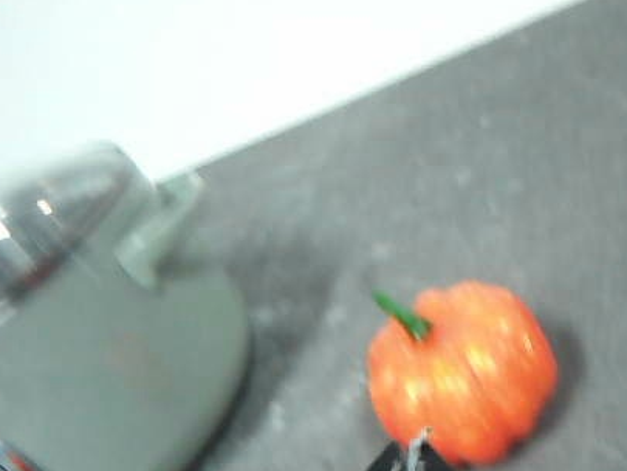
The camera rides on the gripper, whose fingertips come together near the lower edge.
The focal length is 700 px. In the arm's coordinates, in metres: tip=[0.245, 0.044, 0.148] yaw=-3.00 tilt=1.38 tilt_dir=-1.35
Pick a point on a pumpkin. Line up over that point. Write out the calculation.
Pumpkin: at (463, 369)
Going straight down, the gripper lands: below the picture
Offset right in the picture ≈ -0.007 m
Offset up in the picture ≈ 0.127 m
Picture right, in the arm's axes = (cos(yaw), sin(yaw)) = (cos(-3.00), sin(-3.00)) = (-0.990, -0.141)
Picture up, in the arm's axes = (-sin(yaw), cos(yaw)) = (0.141, -0.990)
Move = offset right * picture right + offset up * picture up = -0.007 * (-0.990, -0.141) + 0.127 * (0.141, -0.990) = (0.025, -0.125) m
New position = tip + move = (0.245, 0.044) + (0.025, -0.125) = (0.270, -0.081) m
Length of the move = sqrt(0.025^2 + (-0.125)^2) = 0.127 m
Lined up before the move (within 0.02 m)? 0.127 >= 0.02, so no
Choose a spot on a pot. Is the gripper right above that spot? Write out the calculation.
Pot: at (56, 405)
Going straight down, the gripper lands: below the picture
Offset right in the picture ≈ -0.184 m
Offset up in the picture ≈ 0.144 m
Picture right, in the arm's axes = (cos(yaw), sin(yaw)) = (cos(-3.00), sin(-3.00)) = (-0.990, -0.141)
Picture up, in the arm's axes = (-sin(yaw), cos(yaw)) = (0.141, -0.990)
Move = offset right * picture right + offset up * picture up = -0.184 * (-0.990, -0.141) + 0.144 * (0.141, -0.990) = (0.202, -0.117) m
New position = tip + move = (0.245, 0.044) + (0.202, -0.117) = (0.447, -0.073) m
Length of the move = sqrt(0.202^2 + (-0.117)^2) = 0.233 m
Lined up (within 0.02 m)? 0.233 >= 0.02, so no
